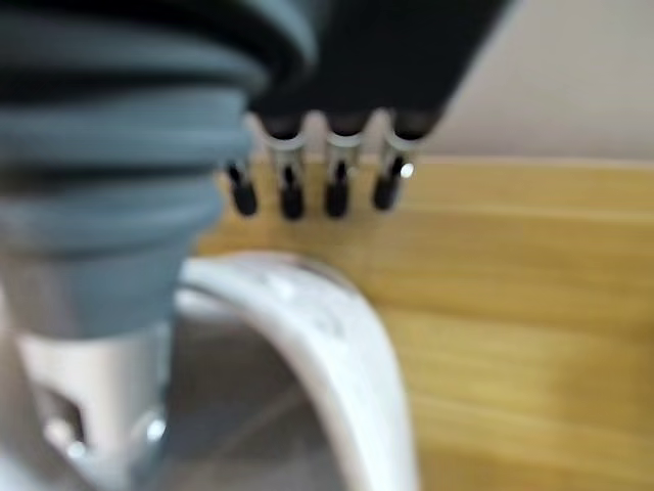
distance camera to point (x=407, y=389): 6 in
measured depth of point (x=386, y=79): 3 in
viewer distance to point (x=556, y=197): 6 in
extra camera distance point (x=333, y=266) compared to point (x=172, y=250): 4 in
